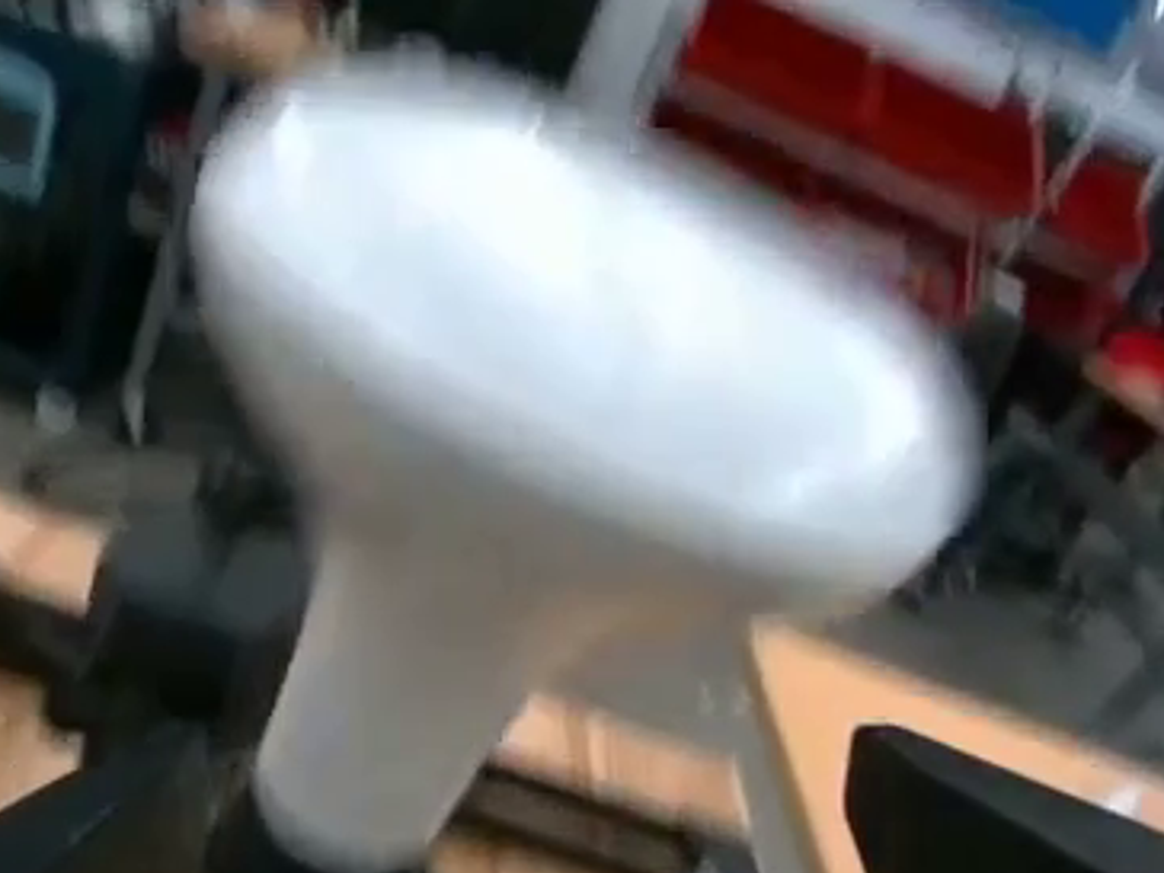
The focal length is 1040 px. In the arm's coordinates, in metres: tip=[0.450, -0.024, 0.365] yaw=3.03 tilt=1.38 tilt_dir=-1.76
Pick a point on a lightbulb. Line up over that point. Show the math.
Lightbulb: at (558, 382)
Spot straight below the gripper: (531, 755)
Gap right in the picture: about -0.012 m (as if seen from straight overhead; perspective puts the point's pixel right of the landing spot)
Gap up in the picture: about 0.008 m
Picture right, in the arm's axes = (cos(yaw), sin(yaw)) = (cos(3.03), sin(3.03)) = (-0.994, 0.111)
Picture up, in the arm's axes = (-sin(yaw), cos(yaw)) = (-0.111, -0.994)
Move = gap right * picture right + gap up * picture up = -0.012 * (-0.994, 0.111) + 0.008 * (-0.111, -0.994) = (0.011, -0.009) m
New position = tip + move = (0.450, -0.024) + (0.011, -0.009) = (0.461, -0.033) m
Distance to move = sqrt(0.011^2 + (-0.009)^2) = 0.014 m
Lined up before the move (within 0.02 m)? 0.014 < 0.02, so yes
